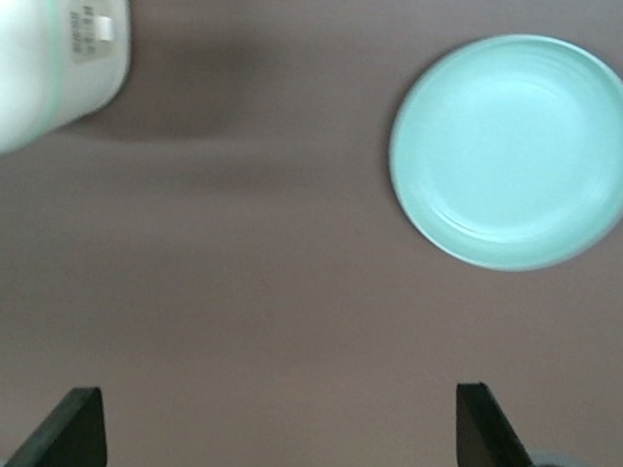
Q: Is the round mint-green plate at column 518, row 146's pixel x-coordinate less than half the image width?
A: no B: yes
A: A
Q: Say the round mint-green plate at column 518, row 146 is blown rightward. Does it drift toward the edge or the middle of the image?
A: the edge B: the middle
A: A
